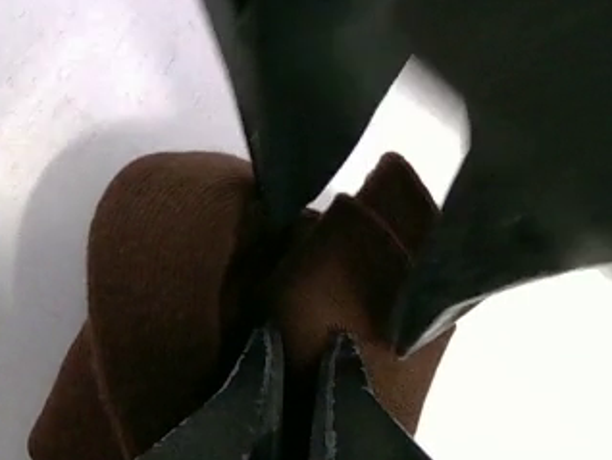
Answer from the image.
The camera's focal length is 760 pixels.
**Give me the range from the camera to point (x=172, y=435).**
around 0.092 m

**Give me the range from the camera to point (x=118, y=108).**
around 0.170 m

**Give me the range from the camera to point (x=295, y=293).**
around 0.145 m

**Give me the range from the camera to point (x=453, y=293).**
around 0.107 m

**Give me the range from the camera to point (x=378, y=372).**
around 0.152 m

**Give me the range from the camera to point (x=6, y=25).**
around 0.160 m

